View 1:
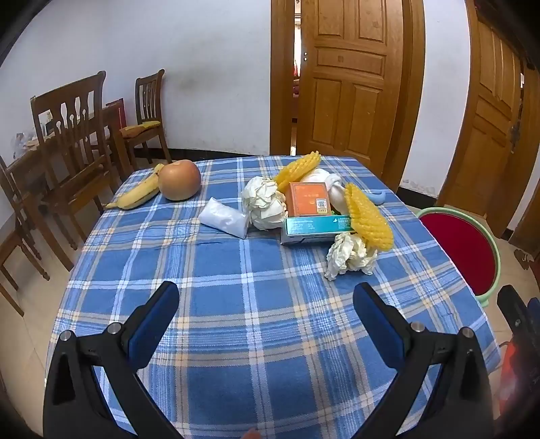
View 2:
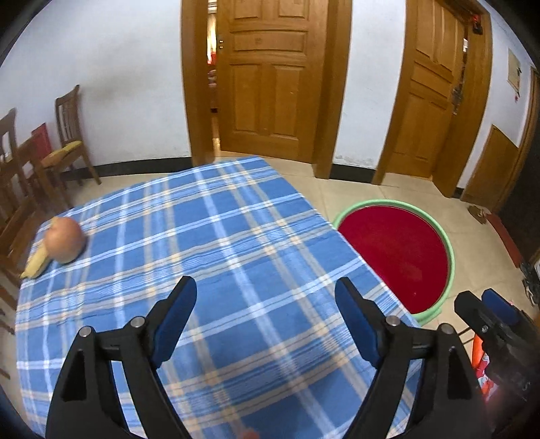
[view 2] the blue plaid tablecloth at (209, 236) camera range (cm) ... 26.8
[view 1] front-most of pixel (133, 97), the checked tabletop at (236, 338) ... checked tabletop at (236, 338)
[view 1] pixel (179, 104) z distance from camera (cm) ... 144.7
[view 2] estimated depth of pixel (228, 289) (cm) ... 21.3
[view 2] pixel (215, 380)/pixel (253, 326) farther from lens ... pixel (253, 326)
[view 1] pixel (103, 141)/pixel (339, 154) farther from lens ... pixel (339, 154)
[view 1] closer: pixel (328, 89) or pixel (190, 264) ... pixel (190, 264)
